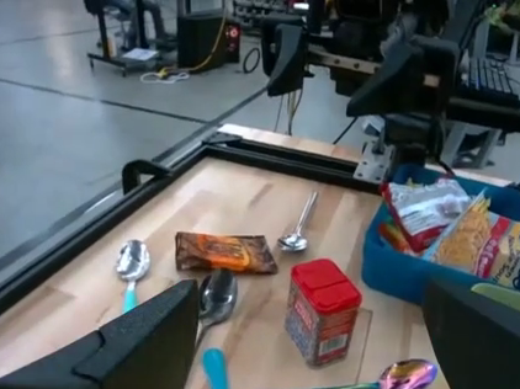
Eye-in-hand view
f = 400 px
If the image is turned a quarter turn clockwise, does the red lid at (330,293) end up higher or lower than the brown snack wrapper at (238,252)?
lower
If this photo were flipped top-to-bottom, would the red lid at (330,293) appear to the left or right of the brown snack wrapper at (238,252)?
right
